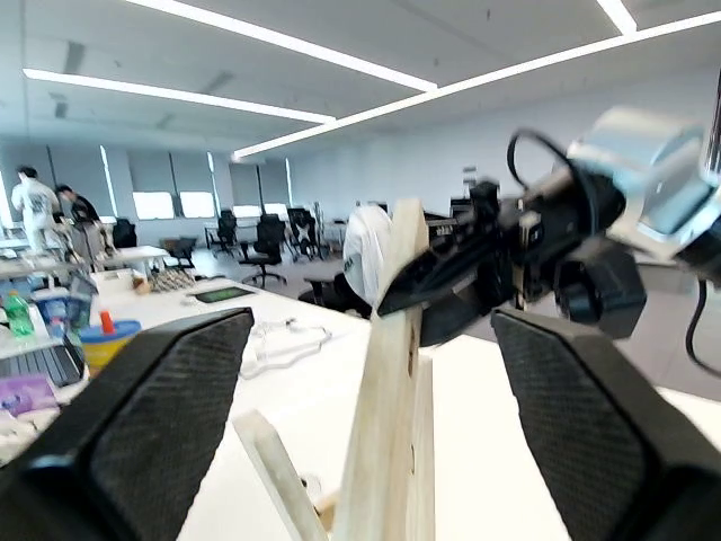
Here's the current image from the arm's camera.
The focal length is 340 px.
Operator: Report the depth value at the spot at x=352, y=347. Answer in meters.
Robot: 0.926 m
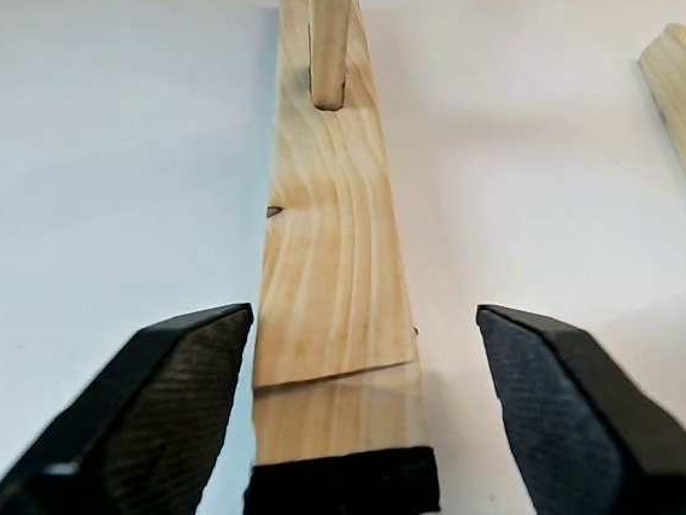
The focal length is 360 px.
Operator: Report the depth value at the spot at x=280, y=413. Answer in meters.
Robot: 0.081 m
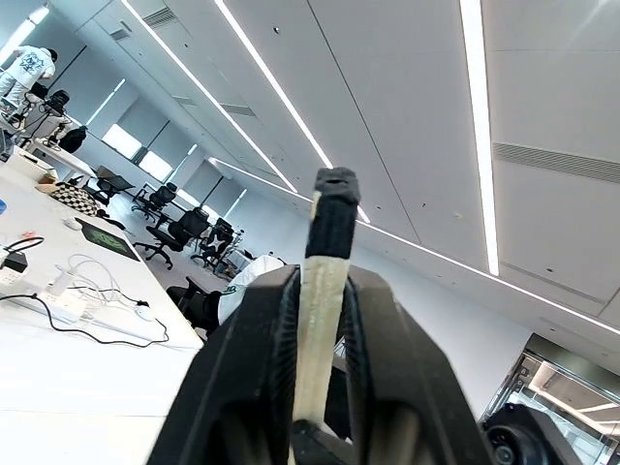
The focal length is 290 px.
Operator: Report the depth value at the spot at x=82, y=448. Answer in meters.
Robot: 0.417 m
